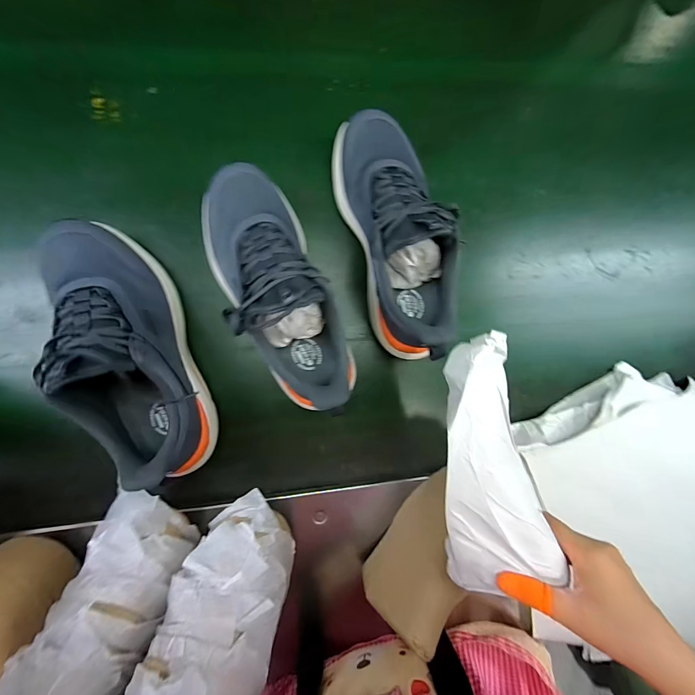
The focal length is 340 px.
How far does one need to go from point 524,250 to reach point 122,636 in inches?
25.82

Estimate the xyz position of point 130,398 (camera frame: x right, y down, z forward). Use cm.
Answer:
(-26.5, 6.3, 41.6)

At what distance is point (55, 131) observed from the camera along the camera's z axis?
17.28 inches

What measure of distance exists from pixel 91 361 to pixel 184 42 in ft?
1.52

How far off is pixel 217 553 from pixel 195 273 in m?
0.34

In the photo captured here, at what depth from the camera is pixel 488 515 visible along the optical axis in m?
0.27

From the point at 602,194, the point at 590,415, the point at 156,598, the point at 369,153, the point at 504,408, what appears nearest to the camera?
the point at 504,408

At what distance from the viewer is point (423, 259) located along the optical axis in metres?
0.41

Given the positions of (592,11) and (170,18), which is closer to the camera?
(170,18)

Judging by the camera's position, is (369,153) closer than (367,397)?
Yes

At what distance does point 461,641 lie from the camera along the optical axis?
38.7 centimetres

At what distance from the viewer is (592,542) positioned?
0.29m

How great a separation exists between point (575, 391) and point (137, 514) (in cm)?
60.4

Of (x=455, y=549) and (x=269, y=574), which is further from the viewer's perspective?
(x=269, y=574)

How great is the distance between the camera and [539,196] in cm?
53.3

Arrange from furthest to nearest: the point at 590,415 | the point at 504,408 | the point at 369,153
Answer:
the point at 590,415, the point at 369,153, the point at 504,408

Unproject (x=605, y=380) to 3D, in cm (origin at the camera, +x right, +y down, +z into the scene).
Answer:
(39.6, 5.0, 52.4)

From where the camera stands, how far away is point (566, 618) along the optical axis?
0.866 feet

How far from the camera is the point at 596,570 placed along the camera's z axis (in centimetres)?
27.1

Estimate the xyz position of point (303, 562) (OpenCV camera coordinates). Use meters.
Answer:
(-0.069, 0.340, 0.542)

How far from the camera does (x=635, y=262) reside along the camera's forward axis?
0.55m

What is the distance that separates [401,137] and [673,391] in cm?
53.0

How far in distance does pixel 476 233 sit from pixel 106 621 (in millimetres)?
617
